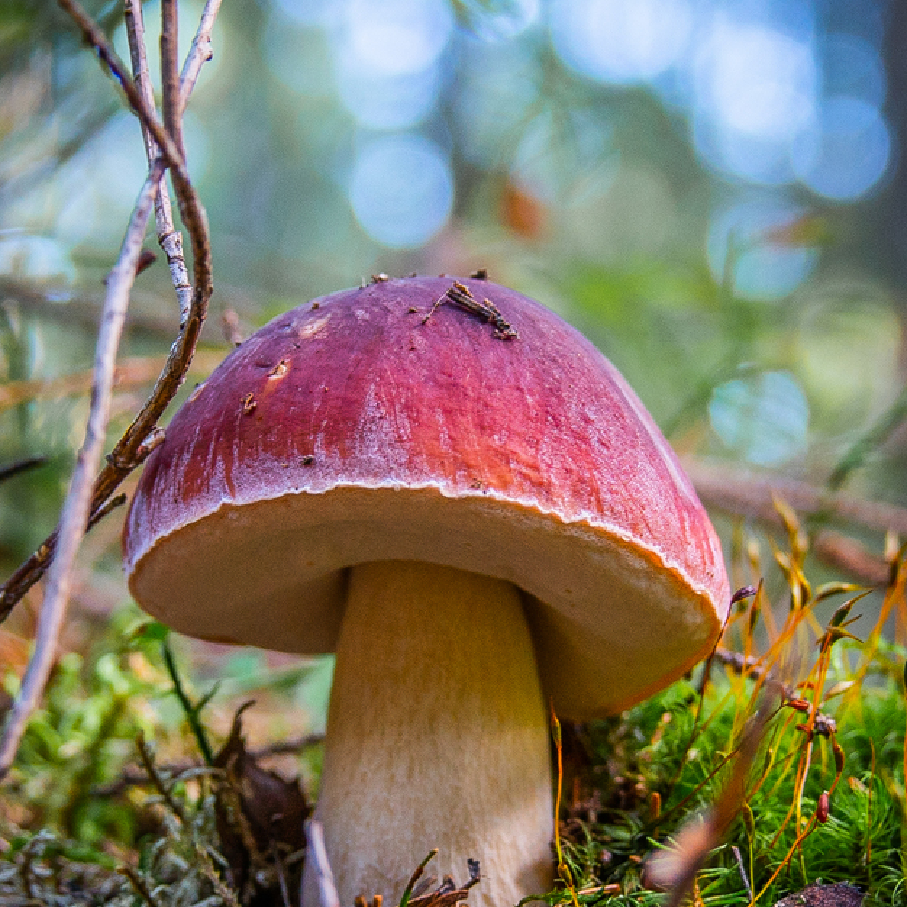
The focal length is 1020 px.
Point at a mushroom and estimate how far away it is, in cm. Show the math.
Location: (432, 561)
Edges: (328, 300), (548, 885)
Span in the image = √((548 − 328)² + (885 − 300)²) = 625 px
Real span ≈ 10.9 cm
Depth = focal length × real span ÷ span in the image = 1020 × 10.9 ÷ 625 = 17.8 cm
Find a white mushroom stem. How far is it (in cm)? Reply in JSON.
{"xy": [435, 744], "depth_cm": 19.3}
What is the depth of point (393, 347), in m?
0.166
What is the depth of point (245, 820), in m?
0.211
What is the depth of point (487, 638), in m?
0.197
